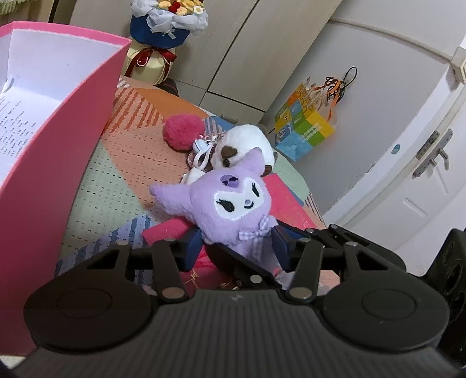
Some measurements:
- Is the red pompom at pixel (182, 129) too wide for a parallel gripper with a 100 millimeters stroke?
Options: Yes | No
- No
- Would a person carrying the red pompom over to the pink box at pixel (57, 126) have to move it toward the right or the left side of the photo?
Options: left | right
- left
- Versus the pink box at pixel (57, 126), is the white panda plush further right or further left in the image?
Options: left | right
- right
